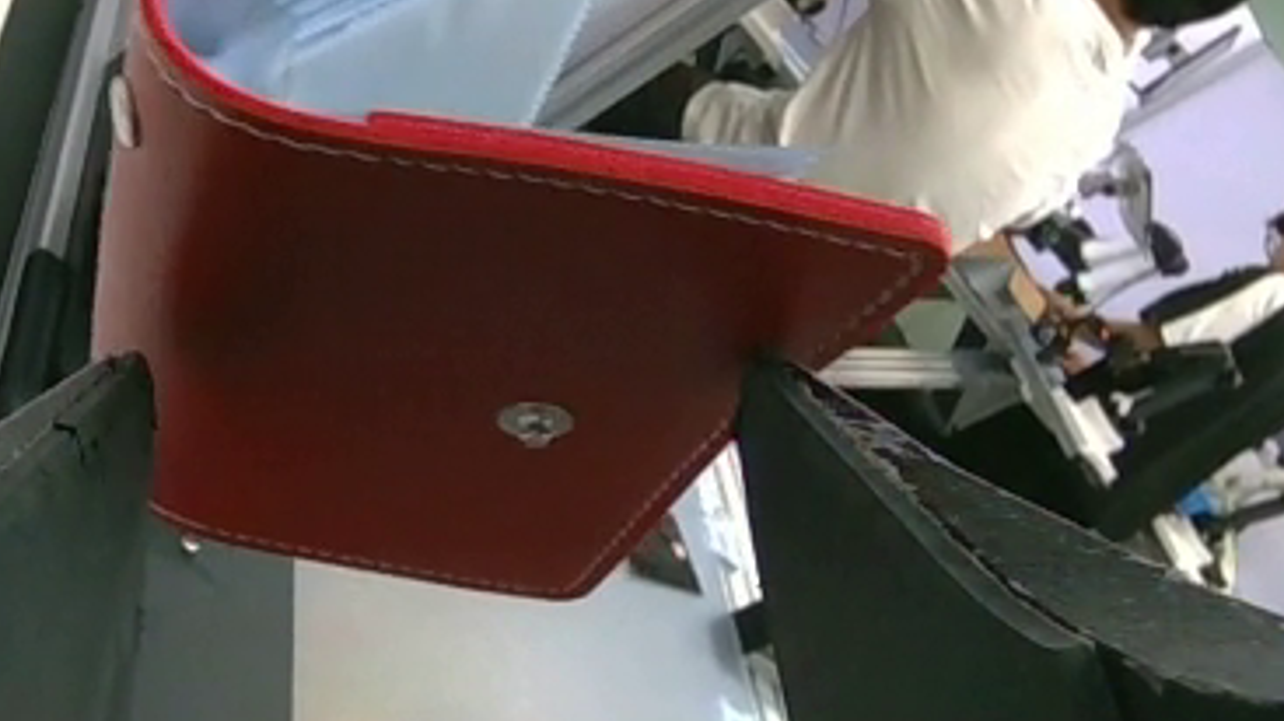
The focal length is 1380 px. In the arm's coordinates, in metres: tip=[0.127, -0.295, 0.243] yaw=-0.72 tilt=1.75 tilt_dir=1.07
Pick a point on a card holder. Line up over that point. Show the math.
Card holder: at (453, 348)
Spot straight below the gripper: (440, 386)
Offset right in the image ≈ -0.006 m
Offset up in the image ≈ -0.005 m (as if seen from straight overhead; perspective puts the point's pixel above the landing spot)
Image right, in the arm's axes = (cos(yaw), sin(yaw)) = (cos(-0.72), sin(-0.72)) = (0.752, -0.659)
Image up, in the arm's axes = (-sin(yaw), cos(yaw)) = (0.659, 0.752)
Move = offset right × image right + offset up × image up = -0.006 × (0.752, -0.659) + (-0.005) × (0.659, 0.752) = (-0.008, 0.000) m
Goal = tip + move = (0.127, -0.295) + (-0.008, 0.000) = (0.119, -0.295) m
Distance to move = √((-0.008)² + 0.000²) = 0.008 m
Lined up to begin with (within 0.02 m)? 0.008 < 0.02, so yes
